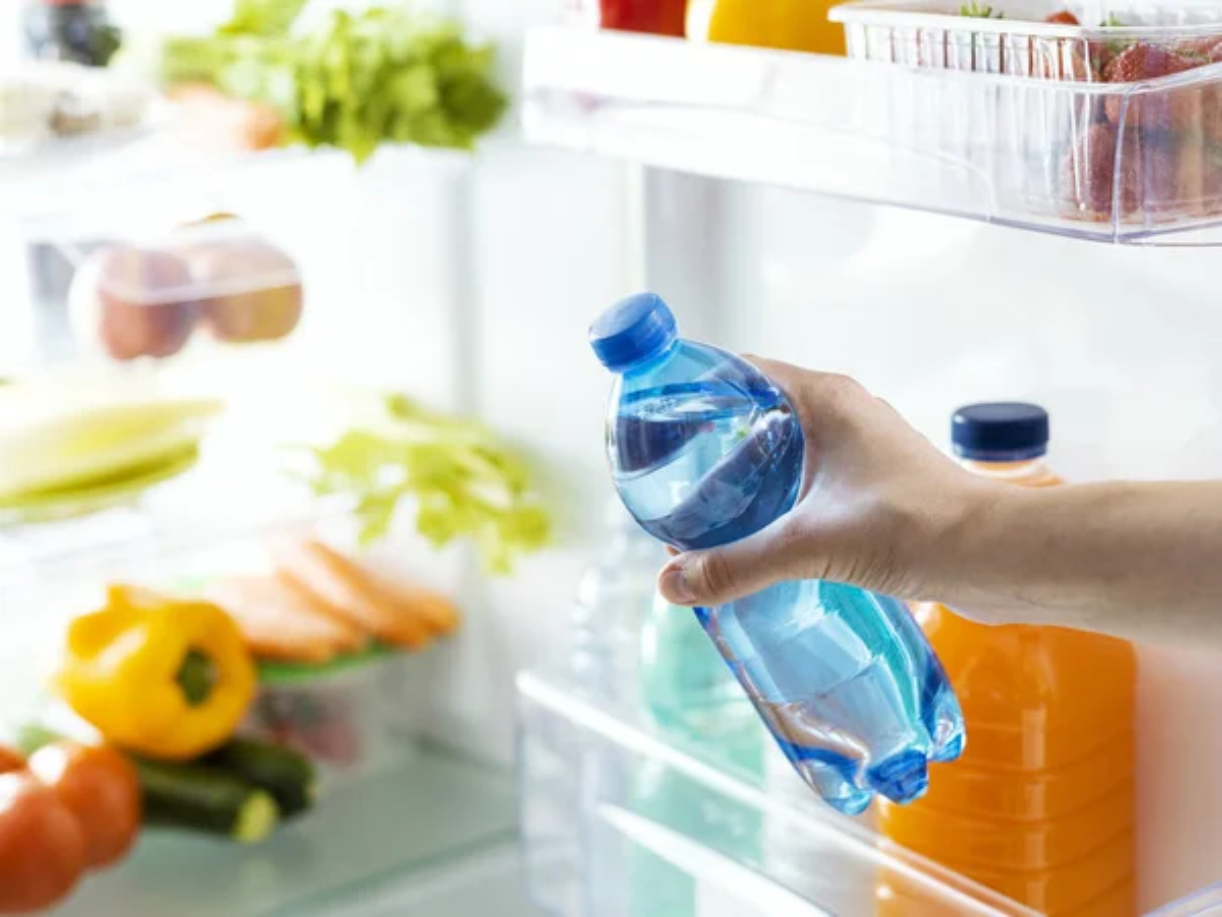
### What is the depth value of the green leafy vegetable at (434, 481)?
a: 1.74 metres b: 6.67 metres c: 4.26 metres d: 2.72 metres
a

